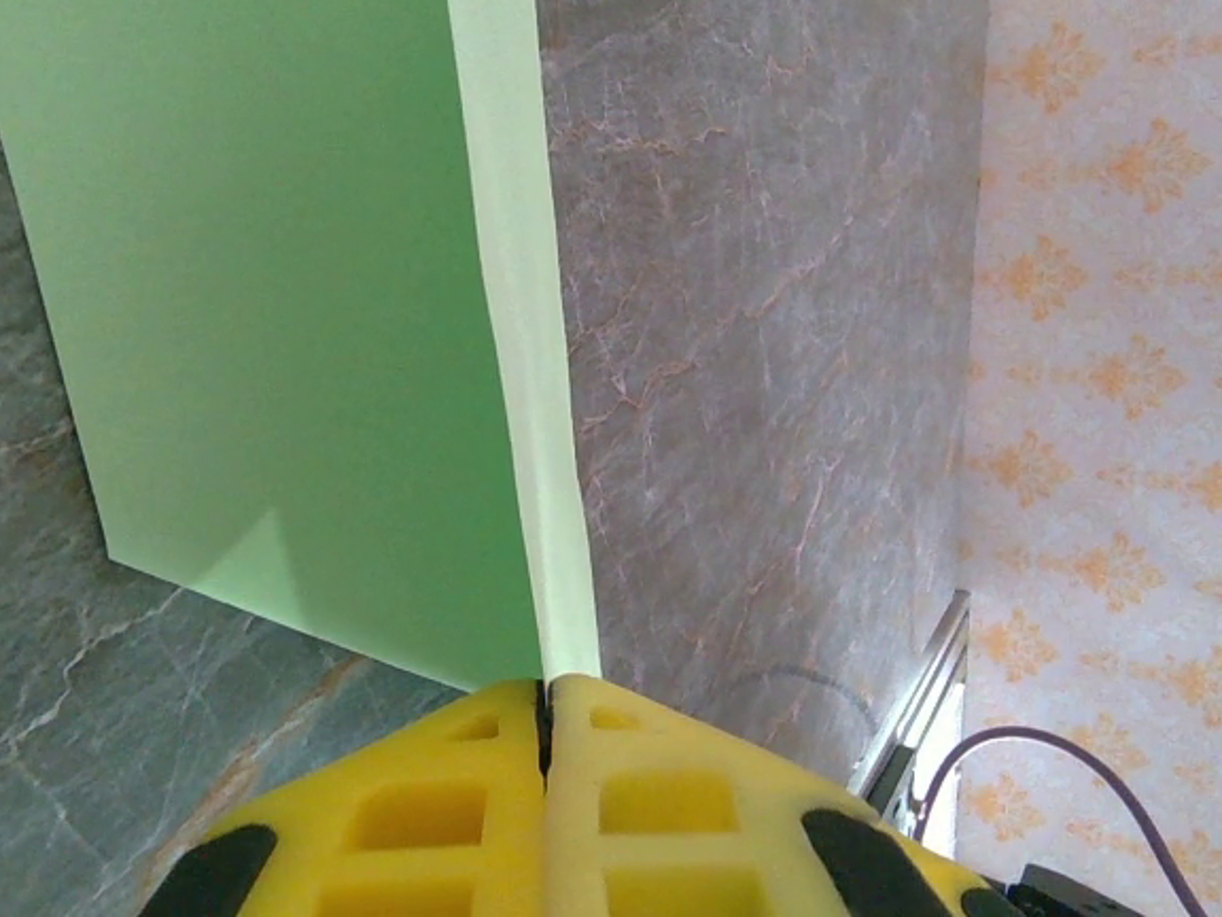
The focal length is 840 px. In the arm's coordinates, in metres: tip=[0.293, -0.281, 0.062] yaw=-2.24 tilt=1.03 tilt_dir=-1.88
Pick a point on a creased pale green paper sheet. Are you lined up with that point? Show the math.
Creased pale green paper sheet: pixel (228, 90)
Where the gripper would land if lowered straight down: (282, 628)
Offset right in the image ≈ -0.024 m
Offset up in the image ≈ 0.066 m
Image right, in the arm's axes = (cos(yaw), sin(yaw)) = (cos(-2.24), sin(-2.24)) = (-0.620, -0.784)
Image up, in the arm's axes = (-sin(yaw), cos(yaw)) = (0.784, -0.620)
Move = offset right × image right + offset up × image up = -0.024 × (-0.620, -0.784) + 0.066 × (0.784, -0.620) = (0.067, -0.022) m
New position = tip + move = (0.293, -0.281) + (0.067, -0.022) = (0.360, -0.303) m
Length of the move = √(0.067² + (-0.022)²) = 0.071 m
Lined up (within 0.02 m)? 0.071 ≥ 0.02, so no
